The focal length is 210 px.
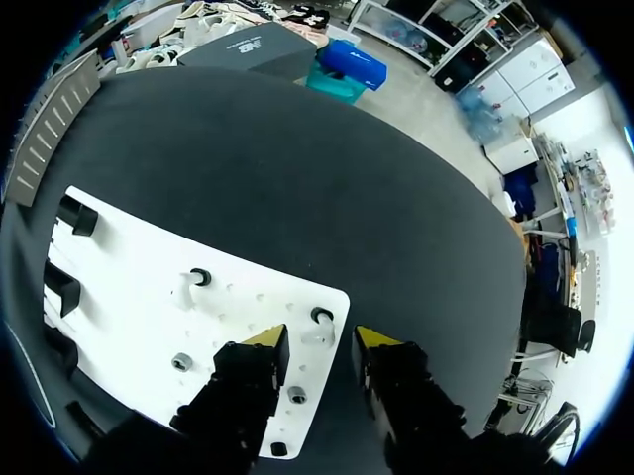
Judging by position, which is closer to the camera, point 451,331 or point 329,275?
point 329,275

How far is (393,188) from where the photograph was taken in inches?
7.05

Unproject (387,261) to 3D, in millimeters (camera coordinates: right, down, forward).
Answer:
(54, 11, 165)

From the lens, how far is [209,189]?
0.133m

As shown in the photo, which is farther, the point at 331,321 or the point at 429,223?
the point at 429,223

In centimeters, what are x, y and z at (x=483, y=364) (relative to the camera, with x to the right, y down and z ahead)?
(22.9, 16.4, 19.3)

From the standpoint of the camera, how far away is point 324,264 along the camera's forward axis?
149 millimetres

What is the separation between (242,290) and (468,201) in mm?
271

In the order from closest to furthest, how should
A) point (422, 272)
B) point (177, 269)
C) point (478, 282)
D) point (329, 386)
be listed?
point (177, 269) < point (329, 386) < point (422, 272) < point (478, 282)

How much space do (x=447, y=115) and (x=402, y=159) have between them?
229.0 cm

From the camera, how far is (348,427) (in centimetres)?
13.2

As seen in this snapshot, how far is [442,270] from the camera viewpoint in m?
0.183

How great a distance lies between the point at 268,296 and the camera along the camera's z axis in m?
0.127

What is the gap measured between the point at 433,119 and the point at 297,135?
6.622ft

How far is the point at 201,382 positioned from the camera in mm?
104

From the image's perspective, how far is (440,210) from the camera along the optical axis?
19.5 cm

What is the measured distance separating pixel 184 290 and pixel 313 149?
14.2cm

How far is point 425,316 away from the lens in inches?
6.65

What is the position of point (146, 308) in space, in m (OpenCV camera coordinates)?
(-0.119, 0.041, 0.101)

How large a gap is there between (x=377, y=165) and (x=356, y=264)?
9.6cm

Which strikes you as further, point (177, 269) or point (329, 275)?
point (329, 275)

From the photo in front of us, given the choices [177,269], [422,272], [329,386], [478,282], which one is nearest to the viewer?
[177,269]

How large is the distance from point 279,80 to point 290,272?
198 mm
